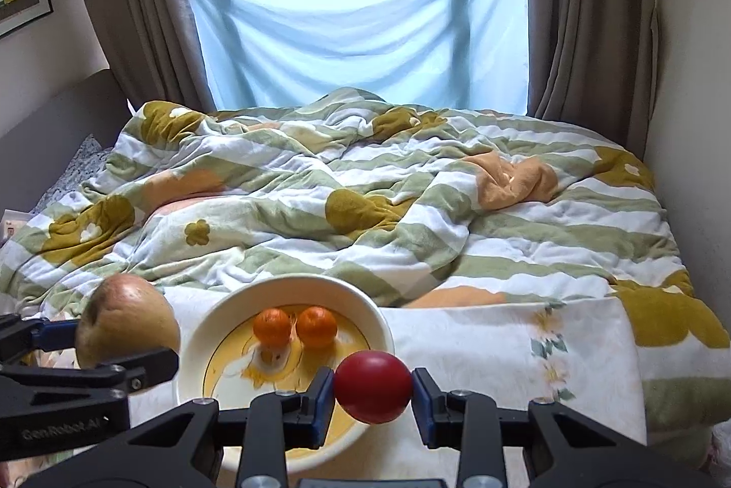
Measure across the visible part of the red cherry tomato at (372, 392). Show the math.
Physical size ~ 2.7 cm
Edge pixels: (372, 350), (372, 423)
Apparent size = 423 - 350 = 73 px
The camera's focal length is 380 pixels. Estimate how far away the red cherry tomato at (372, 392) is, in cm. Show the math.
Depth = focal length * physical size / apparent size = 380 * 2.7 / 73 = 14.1 cm
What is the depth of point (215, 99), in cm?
143.1
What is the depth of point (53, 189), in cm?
96.2
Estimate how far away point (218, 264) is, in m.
0.725
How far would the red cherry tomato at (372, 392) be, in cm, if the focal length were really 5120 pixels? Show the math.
Depth = focal length * physical size / apparent size = 5120 * 2.7 / 73 = 189.4 cm
